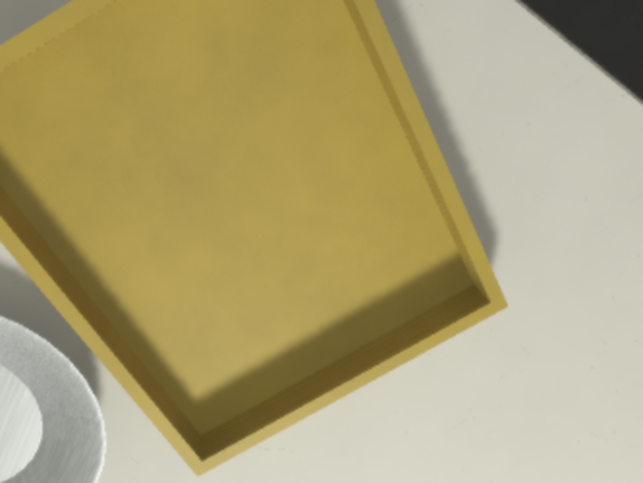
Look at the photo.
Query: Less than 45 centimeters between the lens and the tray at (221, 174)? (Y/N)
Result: Y
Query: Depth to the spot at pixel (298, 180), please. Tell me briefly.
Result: 35.6 centimeters from the camera.
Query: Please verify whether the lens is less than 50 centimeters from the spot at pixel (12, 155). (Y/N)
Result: Y
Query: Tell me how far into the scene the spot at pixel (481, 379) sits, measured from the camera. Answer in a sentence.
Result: The depth is 42.4 centimeters.
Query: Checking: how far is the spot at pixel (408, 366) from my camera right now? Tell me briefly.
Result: Looks like 41.1 centimeters.
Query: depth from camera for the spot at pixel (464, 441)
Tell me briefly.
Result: Estimated at 43.9 centimeters.
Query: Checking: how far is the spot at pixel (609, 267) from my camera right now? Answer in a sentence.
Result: I'd estimate 41.2 centimeters.
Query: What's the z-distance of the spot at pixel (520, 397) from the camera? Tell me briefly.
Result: 43.4 centimeters.
